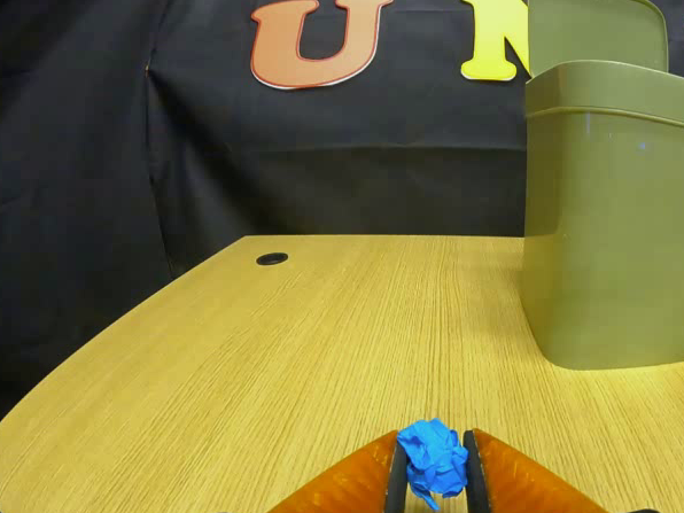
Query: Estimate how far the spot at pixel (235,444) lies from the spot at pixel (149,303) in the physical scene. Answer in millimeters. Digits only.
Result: 322
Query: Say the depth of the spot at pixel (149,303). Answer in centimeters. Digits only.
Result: 46.3
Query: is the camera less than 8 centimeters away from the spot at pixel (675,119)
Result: No
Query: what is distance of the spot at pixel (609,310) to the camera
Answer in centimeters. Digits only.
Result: 21.3
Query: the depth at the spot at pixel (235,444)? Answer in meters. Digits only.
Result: 0.217
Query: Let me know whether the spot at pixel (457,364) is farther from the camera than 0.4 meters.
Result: No
